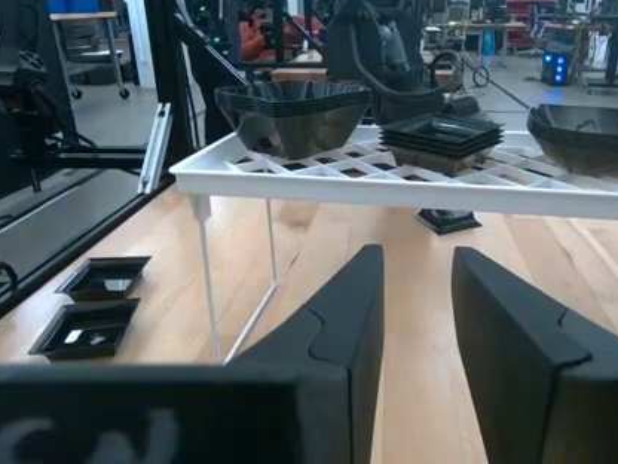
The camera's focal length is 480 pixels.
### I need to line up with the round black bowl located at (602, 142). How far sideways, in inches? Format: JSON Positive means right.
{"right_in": 4.8}

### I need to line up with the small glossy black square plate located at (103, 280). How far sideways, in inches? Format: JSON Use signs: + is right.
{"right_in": -10.2}

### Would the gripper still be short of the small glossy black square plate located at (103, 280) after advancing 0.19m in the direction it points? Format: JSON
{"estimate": true}

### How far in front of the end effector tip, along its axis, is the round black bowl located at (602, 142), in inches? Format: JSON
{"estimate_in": 7.2}

